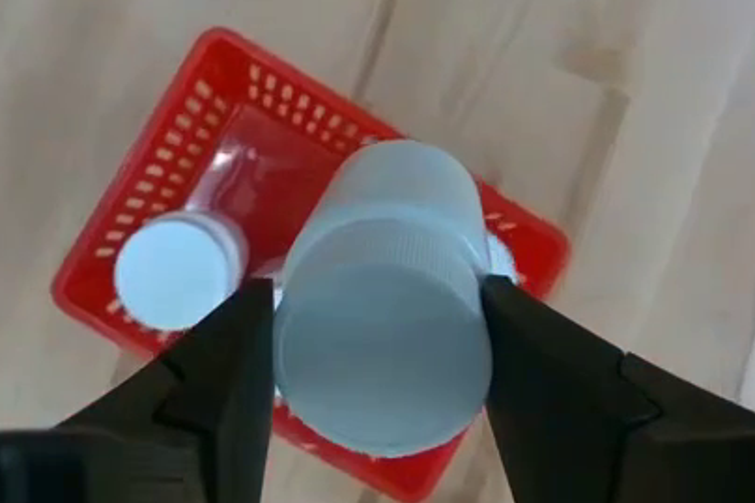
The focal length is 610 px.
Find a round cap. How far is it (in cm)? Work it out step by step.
Pixel: (172, 277)
Opposite edges: (131, 314), (211, 233)
Span in the image = √((211 − 131)² + (314 − 233)²) = 114 px
Physical span ≈ 3.6 cm
Distance = focal length × physical span ÷ span in the image = 610 × 3.6 ÷ 114 = 19.3 cm
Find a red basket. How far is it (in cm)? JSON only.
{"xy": [251, 135], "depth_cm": 26.3}
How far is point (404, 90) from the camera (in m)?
0.267
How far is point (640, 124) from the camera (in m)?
0.275
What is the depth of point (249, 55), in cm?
20.8
